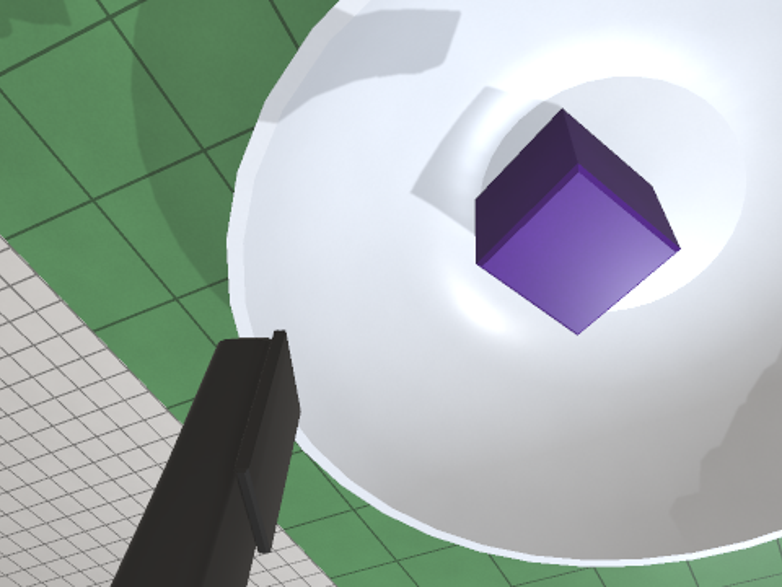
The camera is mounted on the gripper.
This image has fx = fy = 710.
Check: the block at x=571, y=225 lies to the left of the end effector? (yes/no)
No.
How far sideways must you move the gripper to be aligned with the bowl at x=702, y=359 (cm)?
Around 5.8 cm right.
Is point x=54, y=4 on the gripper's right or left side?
From what I can see, left.
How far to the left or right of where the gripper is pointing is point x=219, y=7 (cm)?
Estimate: 6.2 cm left.
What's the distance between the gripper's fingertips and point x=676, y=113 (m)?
Distance is 0.102 m.
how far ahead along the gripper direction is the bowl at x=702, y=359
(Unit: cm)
Roughly 8.4 cm ahead of the tips.
